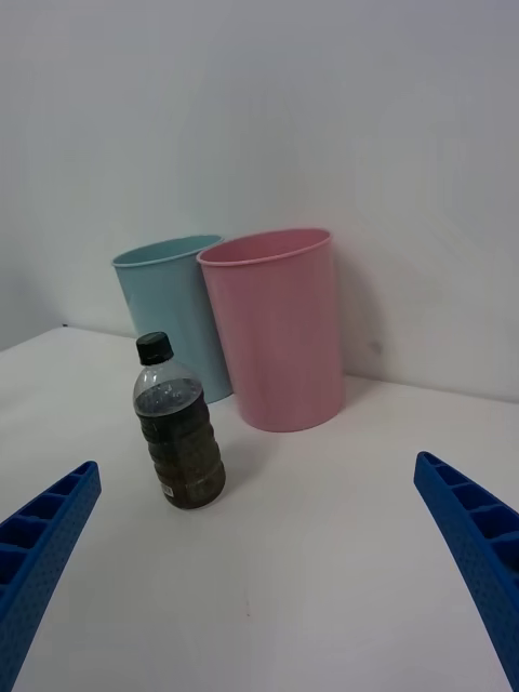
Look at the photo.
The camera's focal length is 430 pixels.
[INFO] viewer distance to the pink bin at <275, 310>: 46.3 cm.
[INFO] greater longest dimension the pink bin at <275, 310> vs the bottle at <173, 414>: The pink bin.
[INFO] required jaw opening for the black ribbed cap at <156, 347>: 2.8 cm.
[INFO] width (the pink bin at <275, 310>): 14.3 cm.
